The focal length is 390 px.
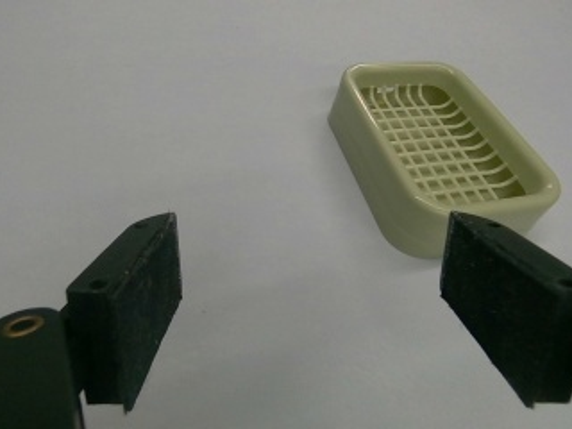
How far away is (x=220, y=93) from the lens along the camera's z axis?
258 millimetres

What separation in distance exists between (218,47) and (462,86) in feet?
0.572

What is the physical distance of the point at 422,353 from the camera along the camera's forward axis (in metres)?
0.165

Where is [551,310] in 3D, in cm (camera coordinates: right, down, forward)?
(4.7, 1.7, 6.9)

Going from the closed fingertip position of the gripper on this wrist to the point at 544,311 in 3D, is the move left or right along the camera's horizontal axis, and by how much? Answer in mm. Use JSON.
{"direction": "right", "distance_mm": 41}

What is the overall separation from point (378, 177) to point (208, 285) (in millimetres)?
100

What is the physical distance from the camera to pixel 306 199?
21.0 centimetres

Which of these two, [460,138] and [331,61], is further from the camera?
[331,61]

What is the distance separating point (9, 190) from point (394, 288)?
0.635 feet

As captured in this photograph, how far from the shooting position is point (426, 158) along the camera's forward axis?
216mm

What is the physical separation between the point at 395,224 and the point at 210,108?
138 mm

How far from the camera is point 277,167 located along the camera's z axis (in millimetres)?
222

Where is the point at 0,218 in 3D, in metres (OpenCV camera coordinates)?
(-0.134, 0.002, 0.176)

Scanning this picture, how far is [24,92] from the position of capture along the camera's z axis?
0.234 metres

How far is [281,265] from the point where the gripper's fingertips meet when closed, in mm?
70

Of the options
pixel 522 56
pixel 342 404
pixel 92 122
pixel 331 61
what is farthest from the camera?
pixel 522 56

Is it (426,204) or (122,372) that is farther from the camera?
(426,204)

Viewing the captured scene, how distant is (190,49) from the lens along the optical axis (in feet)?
0.941

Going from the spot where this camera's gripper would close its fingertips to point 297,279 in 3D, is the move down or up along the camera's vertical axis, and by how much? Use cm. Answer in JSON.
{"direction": "down", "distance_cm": 2.2}

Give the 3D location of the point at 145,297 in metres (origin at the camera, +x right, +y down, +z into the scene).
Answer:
(-0.028, 0.017, 0.077)

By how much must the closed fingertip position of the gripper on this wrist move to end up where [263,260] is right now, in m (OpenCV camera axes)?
(-0.016, 0.014, 0.069)

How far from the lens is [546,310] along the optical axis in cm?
7.0

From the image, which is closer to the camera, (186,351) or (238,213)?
(186,351)

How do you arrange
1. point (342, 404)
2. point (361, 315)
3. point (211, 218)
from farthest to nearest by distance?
point (211, 218) → point (361, 315) → point (342, 404)

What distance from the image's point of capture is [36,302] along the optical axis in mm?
154

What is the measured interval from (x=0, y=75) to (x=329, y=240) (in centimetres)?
23.3

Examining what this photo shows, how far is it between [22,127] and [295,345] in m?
0.194
